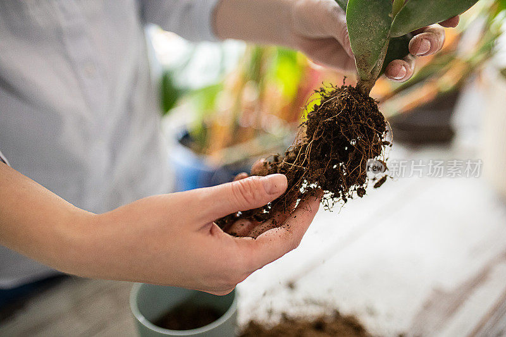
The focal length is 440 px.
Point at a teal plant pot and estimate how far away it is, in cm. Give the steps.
Pixel: (171, 298)
Edge pixels: (130, 305), (236, 318)
Size in pixels = √((236 - 130)² + (318 - 305)²) = 107 px
True size ≈ 10.5 cm
Distance from the camera = focal length × true size / size in pixels = 440 × 10.5 / 107 = 43.2 cm
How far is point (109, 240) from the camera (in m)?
0.36
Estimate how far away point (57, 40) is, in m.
0.49
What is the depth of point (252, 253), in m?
0.36
